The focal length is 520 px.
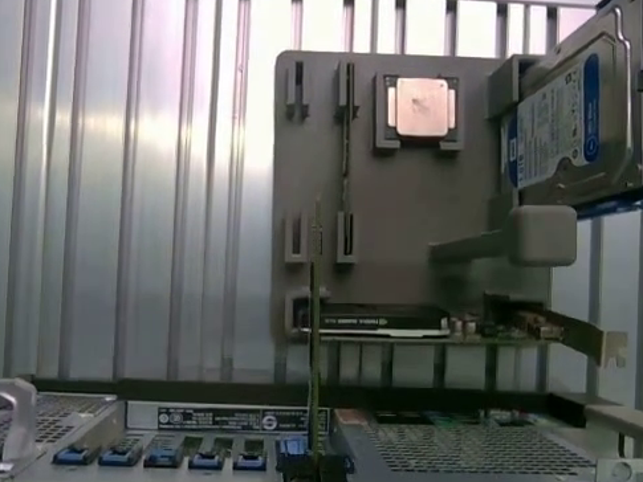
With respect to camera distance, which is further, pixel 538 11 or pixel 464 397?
pixel 538 11

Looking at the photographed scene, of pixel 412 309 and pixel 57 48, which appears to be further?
pixel 57 48

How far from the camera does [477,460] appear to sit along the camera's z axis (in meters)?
0.266

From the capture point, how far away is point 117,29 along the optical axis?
0.392m

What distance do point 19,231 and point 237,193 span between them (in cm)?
16.3

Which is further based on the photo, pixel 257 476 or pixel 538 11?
pixel 538 11

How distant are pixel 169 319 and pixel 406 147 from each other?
21.7 cm

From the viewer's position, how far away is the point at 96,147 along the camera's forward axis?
0.382 m

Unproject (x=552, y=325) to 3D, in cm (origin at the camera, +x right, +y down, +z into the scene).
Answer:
(14.1, 5.2, 32.4)

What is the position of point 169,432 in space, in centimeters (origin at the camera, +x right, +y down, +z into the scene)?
(-10.5, 13.3, 34.7)

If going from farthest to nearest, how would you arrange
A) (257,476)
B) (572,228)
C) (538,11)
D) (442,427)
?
(538,11) → (442,427) → (572,228) → (257,476)

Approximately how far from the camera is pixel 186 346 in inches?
14.72

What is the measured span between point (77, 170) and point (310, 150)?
173mm

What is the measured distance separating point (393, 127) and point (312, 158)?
0.062 metres

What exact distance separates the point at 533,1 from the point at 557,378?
0.294 metres

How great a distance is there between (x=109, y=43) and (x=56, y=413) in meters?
0.269

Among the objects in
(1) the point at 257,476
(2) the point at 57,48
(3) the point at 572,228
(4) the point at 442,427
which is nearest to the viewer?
(1) the point at 257,476

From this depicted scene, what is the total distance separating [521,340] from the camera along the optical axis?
315 mm

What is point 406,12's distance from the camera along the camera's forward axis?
41.8 cm

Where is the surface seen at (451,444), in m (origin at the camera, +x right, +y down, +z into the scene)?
(0.073, 0.115, 0.291)

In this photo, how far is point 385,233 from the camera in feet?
1.278

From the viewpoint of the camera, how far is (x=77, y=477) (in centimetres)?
20.8

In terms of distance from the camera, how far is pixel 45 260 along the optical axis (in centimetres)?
37.0
